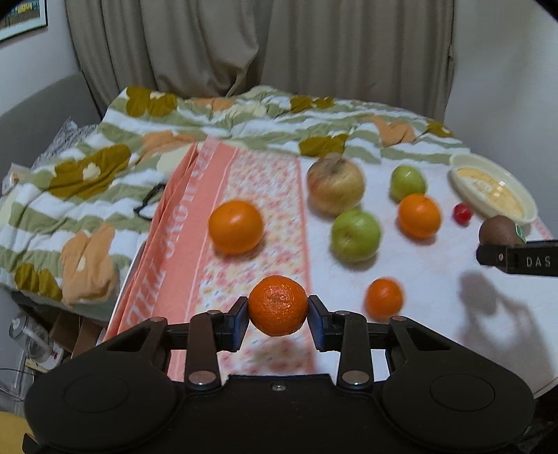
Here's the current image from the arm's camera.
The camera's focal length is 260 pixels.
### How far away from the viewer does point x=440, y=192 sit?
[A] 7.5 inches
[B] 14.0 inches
[B]

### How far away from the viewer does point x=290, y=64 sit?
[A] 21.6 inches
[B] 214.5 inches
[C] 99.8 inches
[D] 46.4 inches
[D]

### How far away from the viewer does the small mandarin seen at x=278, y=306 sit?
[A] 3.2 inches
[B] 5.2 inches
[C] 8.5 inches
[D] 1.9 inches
[B]

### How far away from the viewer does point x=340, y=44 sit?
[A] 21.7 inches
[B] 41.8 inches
[B]

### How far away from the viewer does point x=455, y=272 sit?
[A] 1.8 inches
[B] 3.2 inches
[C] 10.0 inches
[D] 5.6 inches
[C]

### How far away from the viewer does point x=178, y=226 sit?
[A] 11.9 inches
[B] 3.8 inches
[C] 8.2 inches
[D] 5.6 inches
[A]

